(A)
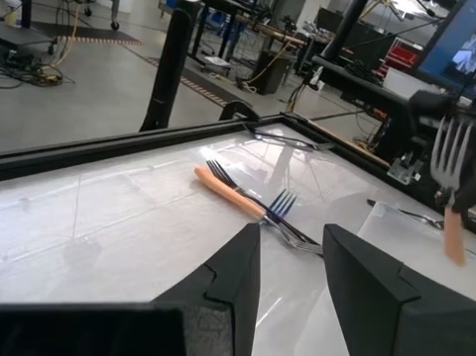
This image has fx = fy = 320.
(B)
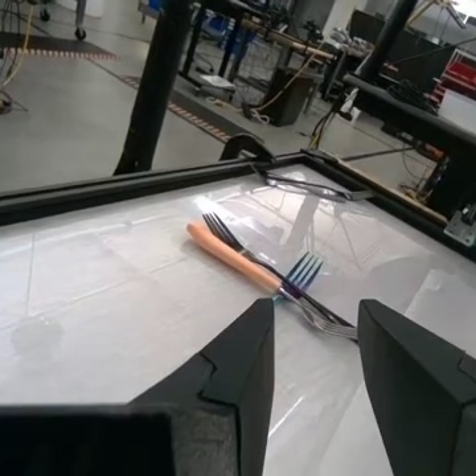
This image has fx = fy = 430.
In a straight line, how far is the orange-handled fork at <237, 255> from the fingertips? 0.307 meters
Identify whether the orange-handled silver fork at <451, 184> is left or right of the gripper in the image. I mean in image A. Right
